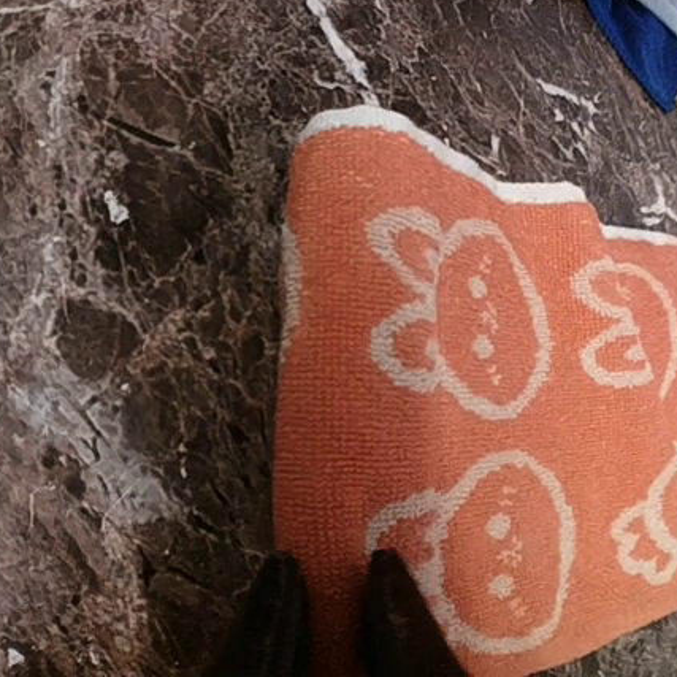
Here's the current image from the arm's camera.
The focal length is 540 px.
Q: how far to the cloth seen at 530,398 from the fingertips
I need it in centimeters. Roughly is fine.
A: 7
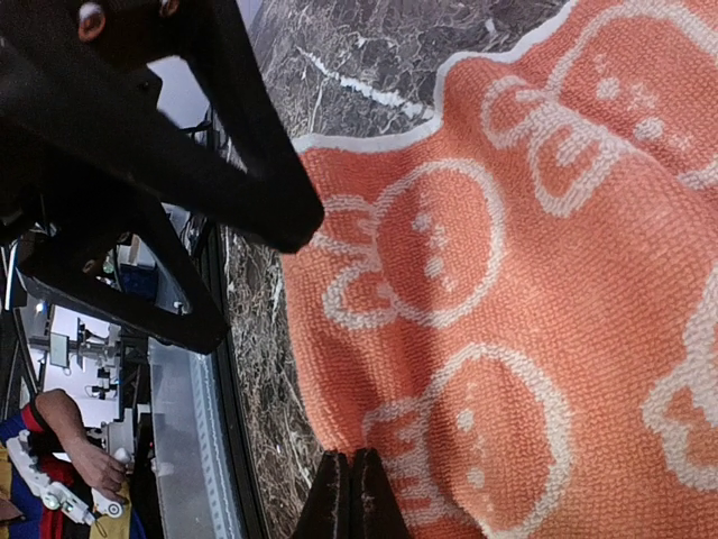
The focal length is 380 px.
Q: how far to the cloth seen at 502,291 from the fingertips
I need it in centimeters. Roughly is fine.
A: 6
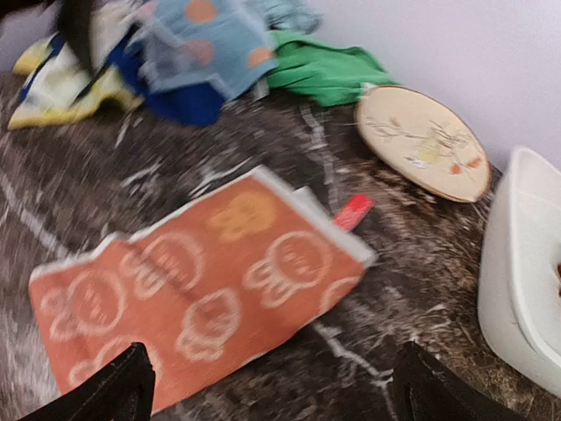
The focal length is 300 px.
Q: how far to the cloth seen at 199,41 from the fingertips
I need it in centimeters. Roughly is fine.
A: 37
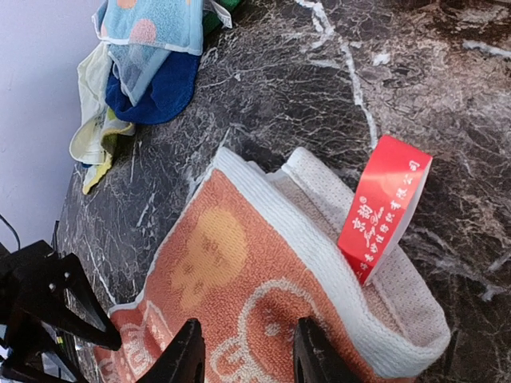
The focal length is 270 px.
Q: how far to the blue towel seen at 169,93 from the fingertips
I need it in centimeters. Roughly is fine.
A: 21
